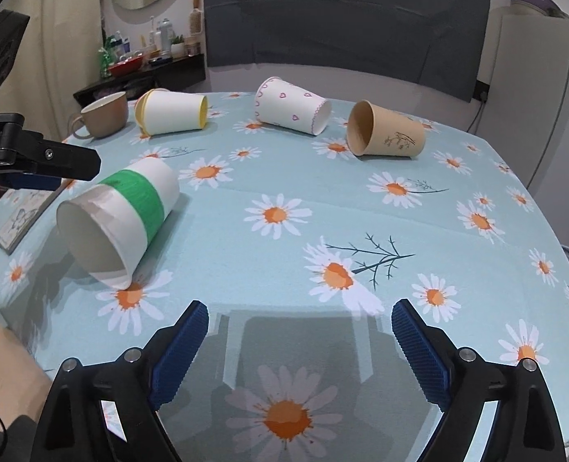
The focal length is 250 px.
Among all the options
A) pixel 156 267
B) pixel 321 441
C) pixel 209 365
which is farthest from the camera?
pixel 156 267

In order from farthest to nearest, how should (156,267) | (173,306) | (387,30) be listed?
(387,30), (156,267), (173,306)

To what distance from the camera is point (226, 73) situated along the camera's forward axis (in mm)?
945

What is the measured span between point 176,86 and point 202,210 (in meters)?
0.91

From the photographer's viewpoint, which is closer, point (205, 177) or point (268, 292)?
point (268, 292)

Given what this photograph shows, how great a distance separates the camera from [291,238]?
0.19 m

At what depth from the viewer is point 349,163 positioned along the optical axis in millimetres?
274

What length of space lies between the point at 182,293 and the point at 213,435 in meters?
0.09

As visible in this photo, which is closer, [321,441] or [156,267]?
[321,441]

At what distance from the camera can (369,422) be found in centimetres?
9.8

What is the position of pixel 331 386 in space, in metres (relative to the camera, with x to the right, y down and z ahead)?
(0.025, 0.083, 0.114)

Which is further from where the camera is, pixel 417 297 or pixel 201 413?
pixel 417 297

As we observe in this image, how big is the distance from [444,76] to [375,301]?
3.347 feet

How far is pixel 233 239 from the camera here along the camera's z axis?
18.9 centimetres

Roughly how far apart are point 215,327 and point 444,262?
17.8 centimetres

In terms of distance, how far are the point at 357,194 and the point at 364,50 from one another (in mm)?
850

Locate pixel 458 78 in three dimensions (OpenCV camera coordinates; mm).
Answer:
(676, -612, 678)

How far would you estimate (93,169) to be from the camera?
11.1 centimetres

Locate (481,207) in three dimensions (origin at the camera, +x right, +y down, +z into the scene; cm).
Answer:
(23.1, -2.9, 23.0)

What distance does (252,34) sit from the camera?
0.79 metres

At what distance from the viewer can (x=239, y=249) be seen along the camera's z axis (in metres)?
0.18

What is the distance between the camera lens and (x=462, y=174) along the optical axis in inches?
11.09

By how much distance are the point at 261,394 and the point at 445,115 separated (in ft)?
3.69
